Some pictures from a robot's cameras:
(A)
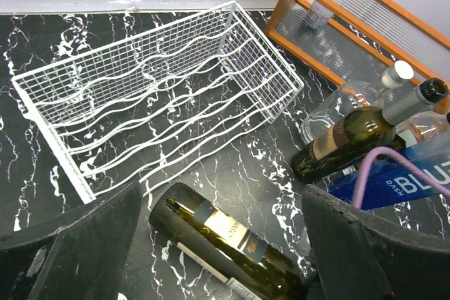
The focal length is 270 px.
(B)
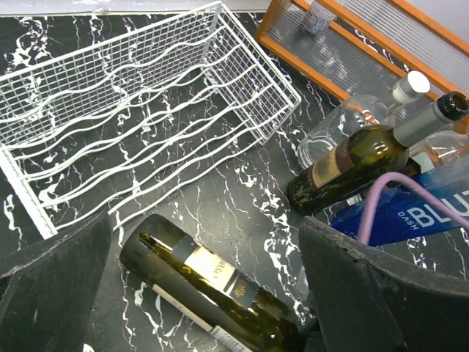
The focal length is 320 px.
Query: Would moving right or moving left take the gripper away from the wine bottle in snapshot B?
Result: Left.
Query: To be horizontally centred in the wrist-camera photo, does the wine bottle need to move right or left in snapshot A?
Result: Left.
